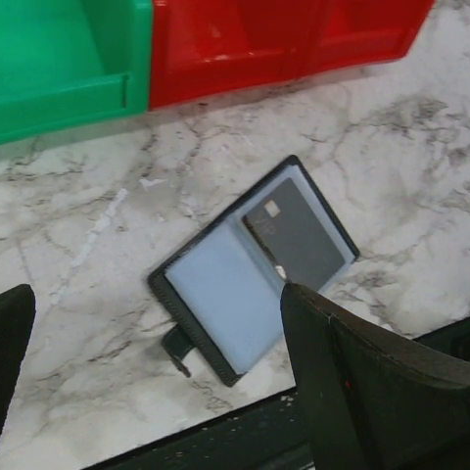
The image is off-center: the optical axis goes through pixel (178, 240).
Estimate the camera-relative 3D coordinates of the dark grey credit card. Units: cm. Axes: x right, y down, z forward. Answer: (7.9, -1.3, 32.1)
